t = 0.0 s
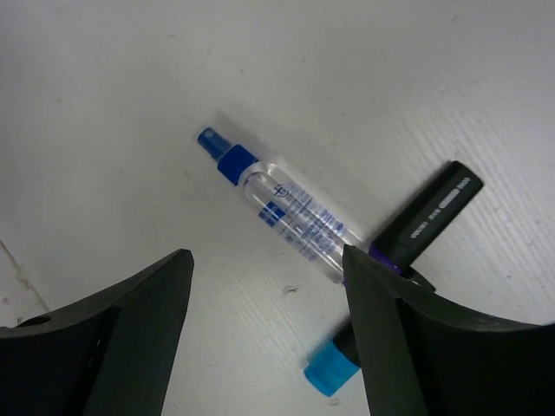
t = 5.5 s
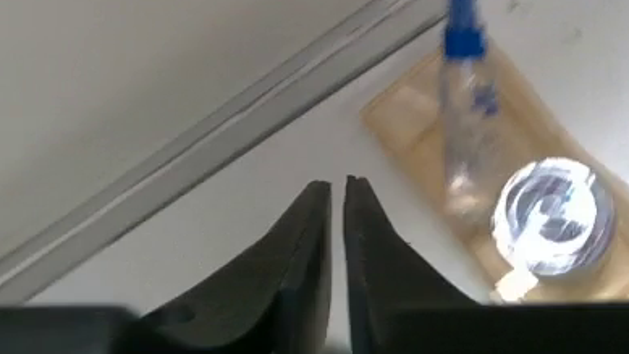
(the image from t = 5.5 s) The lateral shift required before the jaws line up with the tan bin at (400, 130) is 0.03 m right.
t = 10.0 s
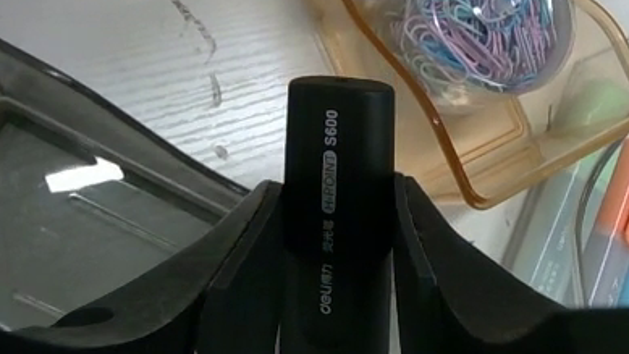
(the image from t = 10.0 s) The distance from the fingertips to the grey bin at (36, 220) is 0.11 m.
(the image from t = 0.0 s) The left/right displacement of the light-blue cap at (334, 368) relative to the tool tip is 0.04 m right.
